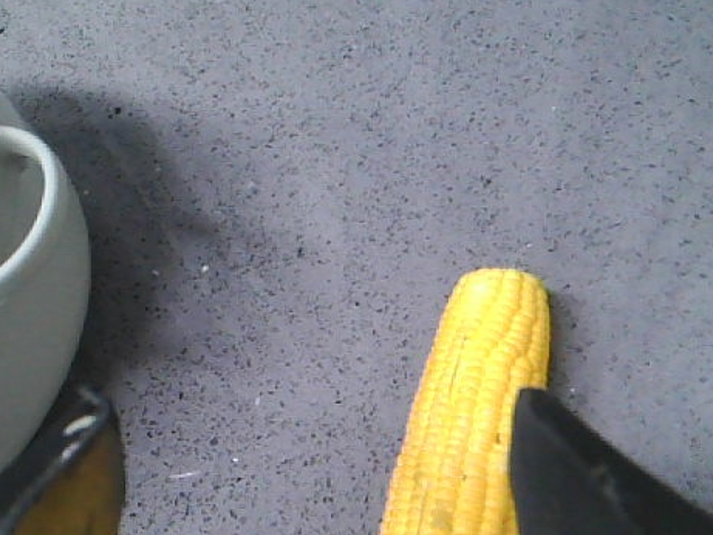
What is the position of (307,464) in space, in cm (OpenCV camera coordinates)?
(-2.1, 8.2, 32.0)

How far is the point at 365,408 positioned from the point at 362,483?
0.031 meters

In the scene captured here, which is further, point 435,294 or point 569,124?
point 569,124

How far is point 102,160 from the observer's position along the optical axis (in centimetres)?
41.1

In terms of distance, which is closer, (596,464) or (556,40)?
(596,464)

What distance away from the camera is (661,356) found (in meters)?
0.326

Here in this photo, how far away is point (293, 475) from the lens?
31.9 cm

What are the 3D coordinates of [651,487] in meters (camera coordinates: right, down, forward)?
(0.033, 0.024, 0.088)

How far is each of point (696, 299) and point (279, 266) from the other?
0.609 ft

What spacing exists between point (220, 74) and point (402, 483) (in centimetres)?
26.1

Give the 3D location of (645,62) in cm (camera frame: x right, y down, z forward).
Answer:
(14.9, -10.6, 39.9)

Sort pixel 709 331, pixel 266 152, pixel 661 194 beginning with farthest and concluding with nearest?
1. pixel 266 152
2. pixel 661 194
3. pixel 709 331

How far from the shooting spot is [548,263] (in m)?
0.351

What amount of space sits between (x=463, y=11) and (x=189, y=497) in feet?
0.975

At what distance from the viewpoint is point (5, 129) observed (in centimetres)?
26.4

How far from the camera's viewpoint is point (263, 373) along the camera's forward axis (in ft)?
1.121

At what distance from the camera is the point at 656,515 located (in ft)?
0.273

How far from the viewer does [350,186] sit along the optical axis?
384 mm

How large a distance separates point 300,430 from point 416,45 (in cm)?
22.5

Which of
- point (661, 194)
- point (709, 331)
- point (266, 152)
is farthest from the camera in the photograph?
point (266, 152)

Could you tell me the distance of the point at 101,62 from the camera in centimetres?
44.6

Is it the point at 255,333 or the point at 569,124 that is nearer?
the point at 255,333
